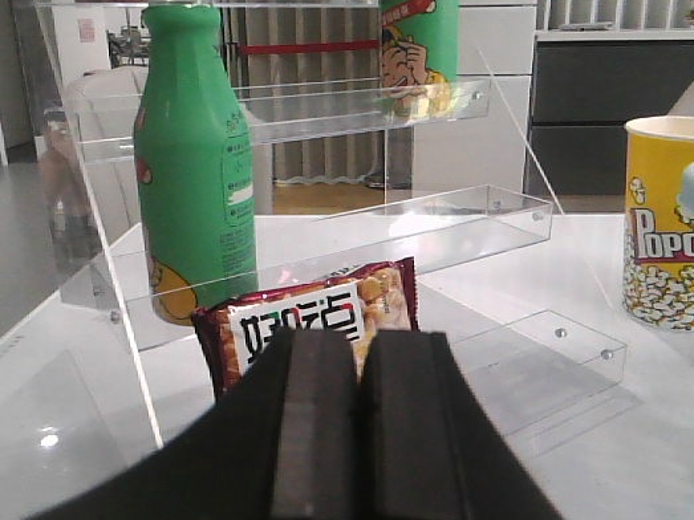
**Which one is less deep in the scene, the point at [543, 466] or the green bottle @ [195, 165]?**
Pretty sure it's the green bottle @ [195, 165].

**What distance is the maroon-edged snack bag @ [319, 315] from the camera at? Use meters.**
0.374 meters from the camera.

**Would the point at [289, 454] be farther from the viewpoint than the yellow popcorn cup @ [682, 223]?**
No.

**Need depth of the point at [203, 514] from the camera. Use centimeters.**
I'd say 6.7 centimeters.

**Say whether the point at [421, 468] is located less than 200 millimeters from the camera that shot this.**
Yes.

